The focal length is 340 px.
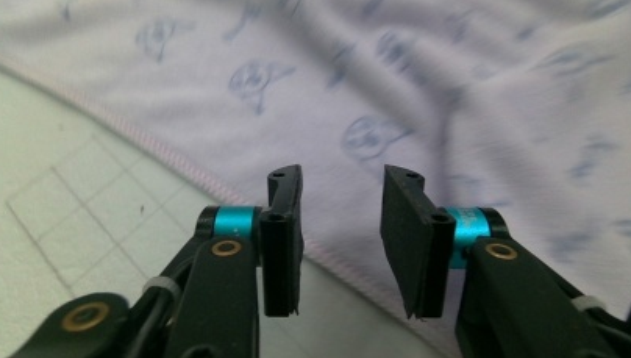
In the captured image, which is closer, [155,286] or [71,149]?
[155,286]

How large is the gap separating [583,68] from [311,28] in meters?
0.128

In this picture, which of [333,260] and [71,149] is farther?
[71,149]

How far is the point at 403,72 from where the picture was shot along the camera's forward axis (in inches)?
6.15

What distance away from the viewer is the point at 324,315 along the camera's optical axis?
10.9cm

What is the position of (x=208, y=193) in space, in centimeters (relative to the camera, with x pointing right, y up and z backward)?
(-4.1, -0.5, -12.9)

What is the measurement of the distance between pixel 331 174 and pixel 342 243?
0.028m

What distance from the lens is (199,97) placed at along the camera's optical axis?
0.151 m

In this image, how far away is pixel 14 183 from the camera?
0.132 m

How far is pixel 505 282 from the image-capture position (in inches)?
2.45

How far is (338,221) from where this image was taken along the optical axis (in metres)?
0.124

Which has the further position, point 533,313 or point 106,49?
point 106,49

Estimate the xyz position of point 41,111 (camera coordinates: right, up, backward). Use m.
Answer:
(-0.123, 0.030, -0.148)

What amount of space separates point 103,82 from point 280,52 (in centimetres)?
8.4

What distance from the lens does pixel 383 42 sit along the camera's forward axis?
0.165 metres

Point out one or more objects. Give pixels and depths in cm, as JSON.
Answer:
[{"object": "mat", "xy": [80, 202], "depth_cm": 12.8}]

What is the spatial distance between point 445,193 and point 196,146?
100mm

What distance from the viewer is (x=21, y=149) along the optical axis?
0.457 feet
